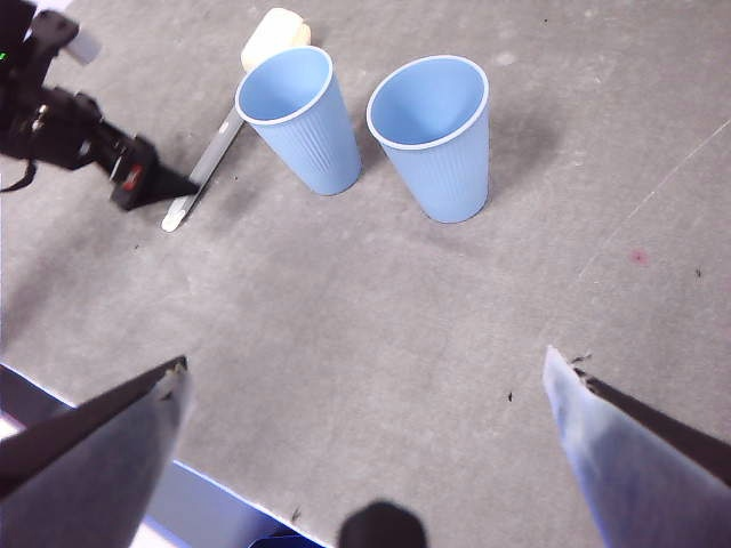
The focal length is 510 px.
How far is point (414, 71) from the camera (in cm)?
36.4
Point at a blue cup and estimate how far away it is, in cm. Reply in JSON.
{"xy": [427, 111], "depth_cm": 39.1}
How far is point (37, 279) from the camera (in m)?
0.544
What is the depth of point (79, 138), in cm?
40.6
